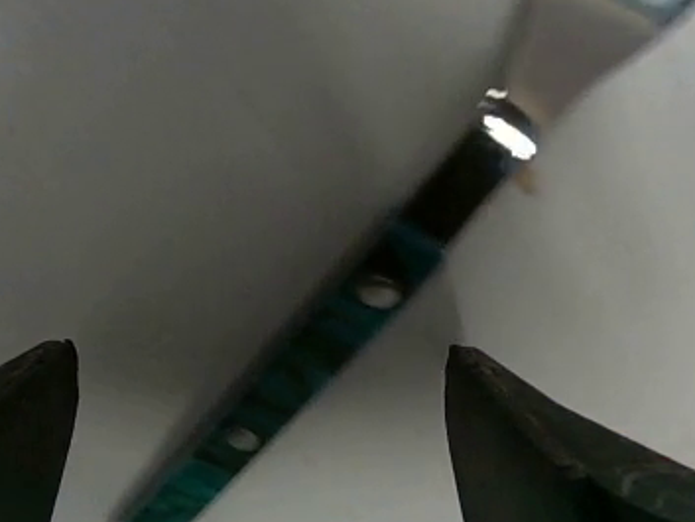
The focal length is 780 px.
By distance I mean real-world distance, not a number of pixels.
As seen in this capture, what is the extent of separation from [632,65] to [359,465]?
0.331 ft

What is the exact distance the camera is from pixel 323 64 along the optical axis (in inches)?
4.84

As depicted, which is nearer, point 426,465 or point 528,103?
point 528,103

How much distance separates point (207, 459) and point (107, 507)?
0.135ft

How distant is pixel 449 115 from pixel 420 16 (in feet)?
0.055

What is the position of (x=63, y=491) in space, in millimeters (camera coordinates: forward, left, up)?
(181, 69, -56)

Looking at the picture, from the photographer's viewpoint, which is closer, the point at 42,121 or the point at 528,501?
the point at 528,501

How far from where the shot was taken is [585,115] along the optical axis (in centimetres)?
12.8

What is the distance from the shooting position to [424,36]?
0.121 meters

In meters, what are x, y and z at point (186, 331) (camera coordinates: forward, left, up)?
(0.153, 0.032, -0.014)

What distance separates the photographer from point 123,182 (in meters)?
0.134

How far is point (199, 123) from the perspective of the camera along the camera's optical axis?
5.05 inches

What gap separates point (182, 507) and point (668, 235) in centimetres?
11.5

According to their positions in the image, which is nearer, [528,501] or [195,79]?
[528,501]

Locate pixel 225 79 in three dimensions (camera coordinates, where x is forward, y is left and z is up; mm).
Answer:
(124, 20, 29)

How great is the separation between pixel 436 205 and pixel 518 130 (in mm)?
17

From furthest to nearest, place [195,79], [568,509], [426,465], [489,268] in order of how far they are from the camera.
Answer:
[426,465] → [489,268] → [195,79] → [568,509]

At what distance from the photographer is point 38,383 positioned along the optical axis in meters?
0.124

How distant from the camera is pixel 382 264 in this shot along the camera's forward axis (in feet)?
0.434

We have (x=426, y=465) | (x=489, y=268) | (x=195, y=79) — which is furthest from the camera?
(x=426, y=465)

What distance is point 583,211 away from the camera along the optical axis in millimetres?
138

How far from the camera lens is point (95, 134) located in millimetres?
129

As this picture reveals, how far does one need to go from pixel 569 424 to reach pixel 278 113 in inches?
2.59
